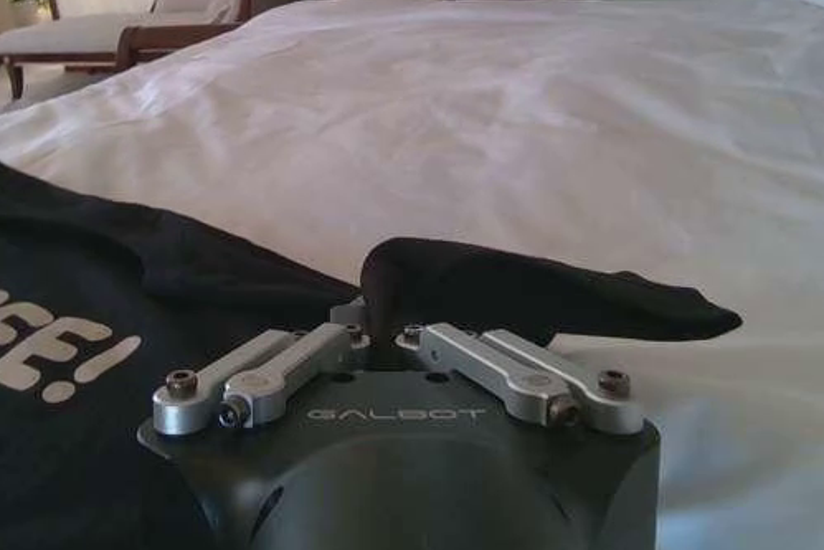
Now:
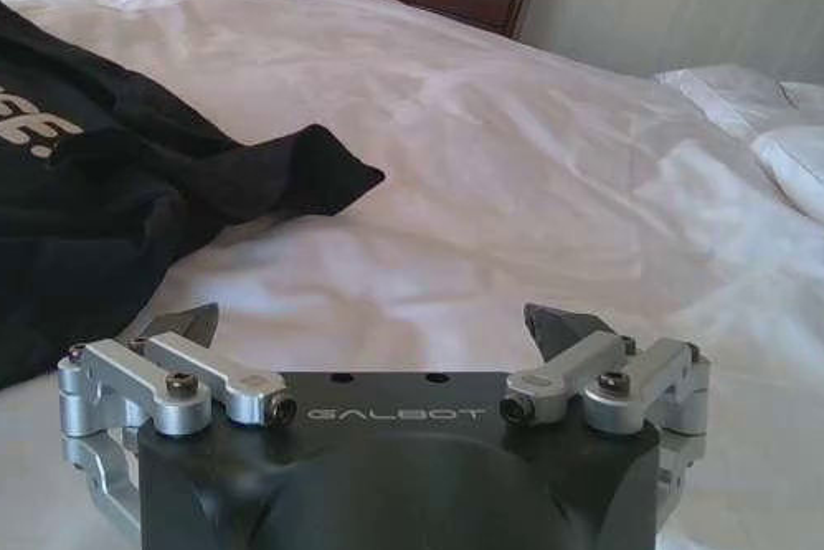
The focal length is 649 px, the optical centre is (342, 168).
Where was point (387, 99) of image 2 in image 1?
[470, 133]
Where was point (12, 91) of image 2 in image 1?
[18, 296]
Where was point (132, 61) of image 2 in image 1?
[162, 189]
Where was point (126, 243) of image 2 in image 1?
out of view
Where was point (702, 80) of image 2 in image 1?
out of view
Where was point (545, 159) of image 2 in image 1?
[695, 150]
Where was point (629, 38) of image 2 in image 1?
out of view
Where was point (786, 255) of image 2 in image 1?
out of view
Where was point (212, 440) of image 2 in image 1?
on the gripper
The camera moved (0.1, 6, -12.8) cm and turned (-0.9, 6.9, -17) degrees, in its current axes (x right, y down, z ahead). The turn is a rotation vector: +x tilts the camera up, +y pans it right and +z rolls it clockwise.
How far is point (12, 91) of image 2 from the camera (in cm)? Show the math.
Same point in image 1: (18, 296)
Lens distortion: small
Corrected for the turn = (18, 296) rotated by (0.9, -6.9, 17) degrees = (-109, 175)
Parallax in x = -109 - 12 = -121 px
Pixels from centre = -109 - 342 = -451 px
Depth = (focal length * move right - pixels from centre * move ahead) / parallax = (649 * 0.1 - (-451) * (-12.8)) / (-121) = (64.9 - 5772.8) / (-121) = -5707.9 / (-121) = 47.2 cm
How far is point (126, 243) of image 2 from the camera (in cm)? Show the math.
Same point in image 1: out of view, so can't triangulate
Depth ~ 31.0 cm
